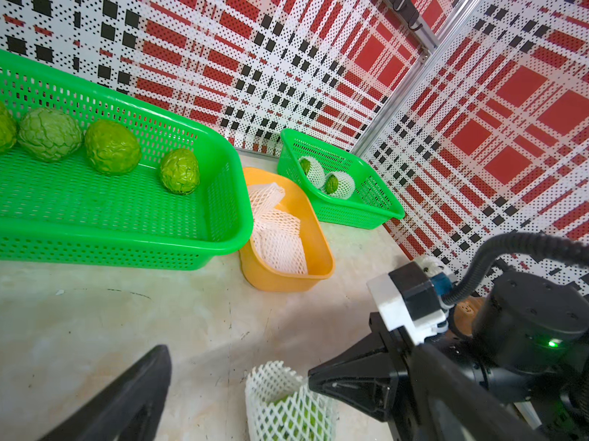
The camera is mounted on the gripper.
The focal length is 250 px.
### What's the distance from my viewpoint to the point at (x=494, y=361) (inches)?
Looks like 8.5 inches.

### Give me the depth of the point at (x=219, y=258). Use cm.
Maybe 39.8 centimetres.

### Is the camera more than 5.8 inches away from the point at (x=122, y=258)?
yes

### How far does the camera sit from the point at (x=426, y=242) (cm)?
I'd estimate 78.3 centimetres.

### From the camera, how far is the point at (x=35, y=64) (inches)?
12.6 inches, roughly.

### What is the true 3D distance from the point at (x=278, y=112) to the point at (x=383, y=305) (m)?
It's about 0.620 metres.

